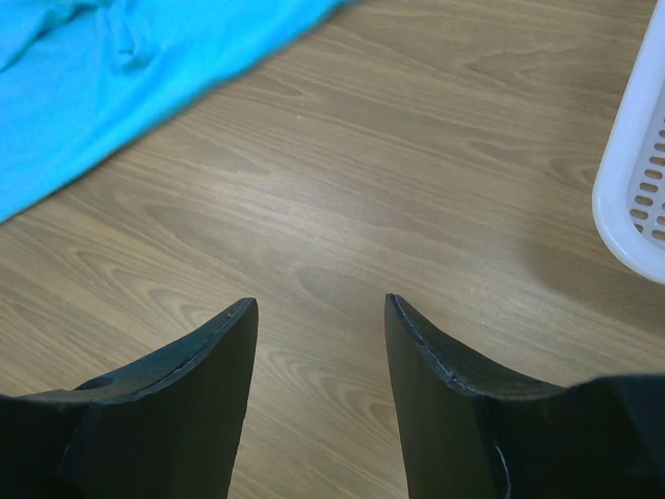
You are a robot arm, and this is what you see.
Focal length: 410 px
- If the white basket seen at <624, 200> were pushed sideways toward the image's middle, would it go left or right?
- left
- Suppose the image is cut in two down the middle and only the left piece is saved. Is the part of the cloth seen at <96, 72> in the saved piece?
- yes
